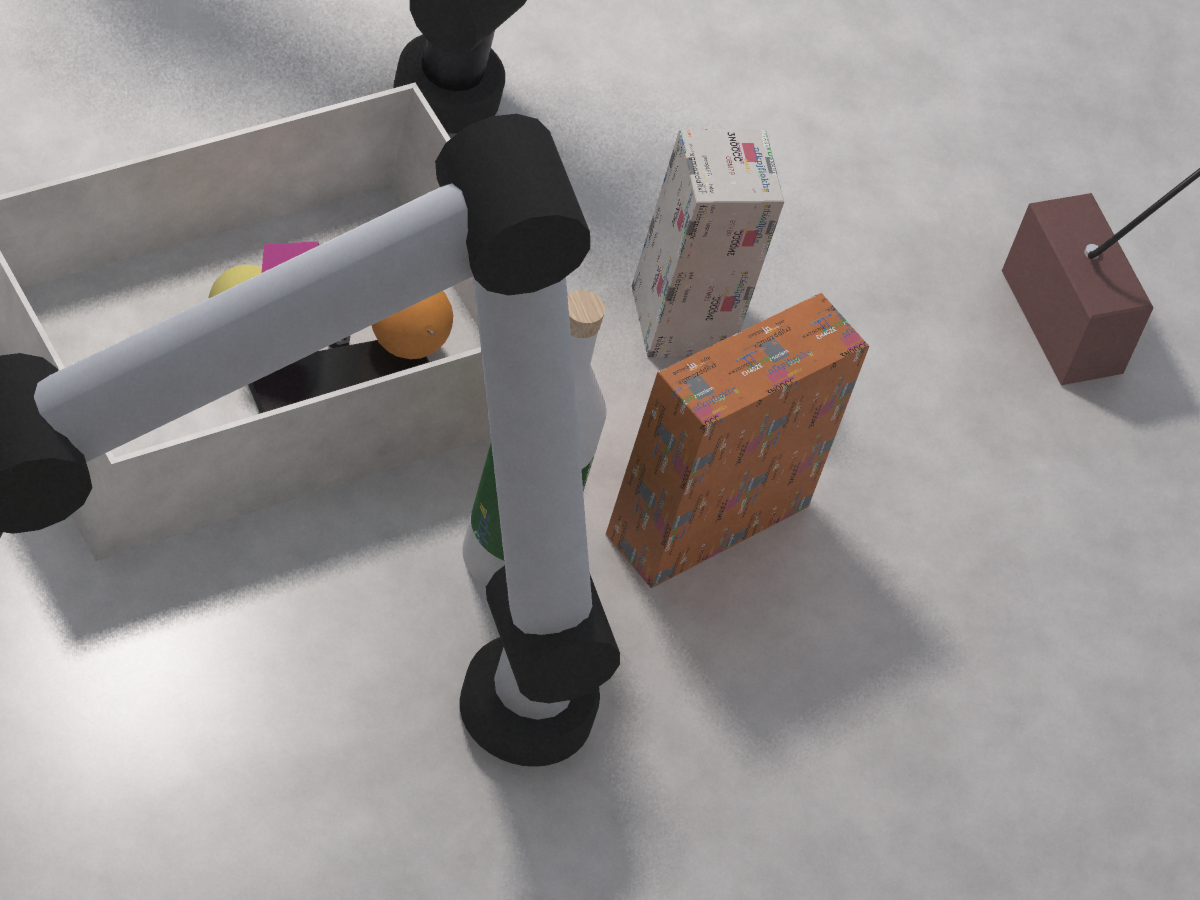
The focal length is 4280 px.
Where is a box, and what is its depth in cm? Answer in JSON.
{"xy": [735, 438], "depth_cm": 315.1}
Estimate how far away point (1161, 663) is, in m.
3.311
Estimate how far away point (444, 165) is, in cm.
266.0
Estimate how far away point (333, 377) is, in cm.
331.3
